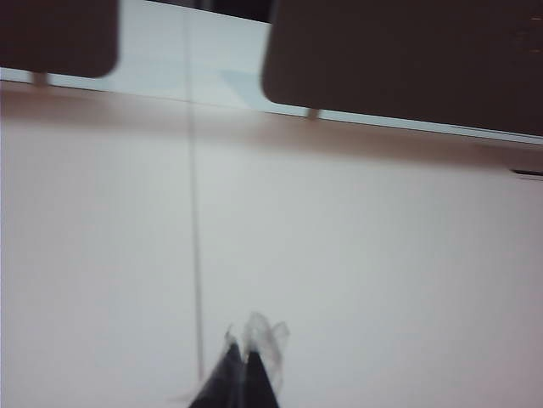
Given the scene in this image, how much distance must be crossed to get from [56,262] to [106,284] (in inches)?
1.73

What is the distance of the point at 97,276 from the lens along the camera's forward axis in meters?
0.29

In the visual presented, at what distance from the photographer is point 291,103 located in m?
0.60

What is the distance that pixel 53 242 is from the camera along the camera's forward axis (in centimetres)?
30.8

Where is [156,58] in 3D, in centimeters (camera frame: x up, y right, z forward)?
(27.3, -22.8, 72.1)

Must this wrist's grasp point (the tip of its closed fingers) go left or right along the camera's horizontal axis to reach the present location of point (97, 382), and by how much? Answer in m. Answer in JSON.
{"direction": "left", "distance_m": 0.098}

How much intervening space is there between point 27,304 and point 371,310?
9.96 inches

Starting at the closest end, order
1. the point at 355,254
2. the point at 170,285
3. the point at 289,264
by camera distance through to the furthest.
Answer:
the point at 170,285
the point at 289,264
the point at 355,254

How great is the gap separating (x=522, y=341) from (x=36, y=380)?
1.188 ft

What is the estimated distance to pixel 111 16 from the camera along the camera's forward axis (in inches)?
19.21

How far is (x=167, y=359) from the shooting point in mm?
249

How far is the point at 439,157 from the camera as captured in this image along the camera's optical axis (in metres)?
0.62

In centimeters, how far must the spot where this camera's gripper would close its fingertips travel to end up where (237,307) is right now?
20.3

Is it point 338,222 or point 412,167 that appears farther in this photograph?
point 412,167

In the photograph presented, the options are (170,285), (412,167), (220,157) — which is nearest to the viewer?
(170,285)

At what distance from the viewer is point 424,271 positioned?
376 millimetres

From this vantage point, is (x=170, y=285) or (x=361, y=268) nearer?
(x=170, y=285)

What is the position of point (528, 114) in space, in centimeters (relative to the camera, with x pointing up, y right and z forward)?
(16.5, 45.4, 70.4)

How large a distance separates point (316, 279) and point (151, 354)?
0.15 m

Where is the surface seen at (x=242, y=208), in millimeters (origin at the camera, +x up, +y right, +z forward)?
(-4, -38, 397)

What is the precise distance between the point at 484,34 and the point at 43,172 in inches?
24.72

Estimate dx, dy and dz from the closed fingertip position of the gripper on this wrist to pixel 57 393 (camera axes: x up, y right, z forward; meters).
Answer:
(-0.069, -0.116, 0.123)

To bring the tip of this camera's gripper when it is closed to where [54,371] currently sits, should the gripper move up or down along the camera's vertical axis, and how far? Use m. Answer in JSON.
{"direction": "down", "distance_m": 0.060}

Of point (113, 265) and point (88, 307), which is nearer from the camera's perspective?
point (88, 307)

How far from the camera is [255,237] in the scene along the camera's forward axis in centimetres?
36.4

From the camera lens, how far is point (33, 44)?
48.6cm

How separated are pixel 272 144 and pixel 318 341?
0.31m
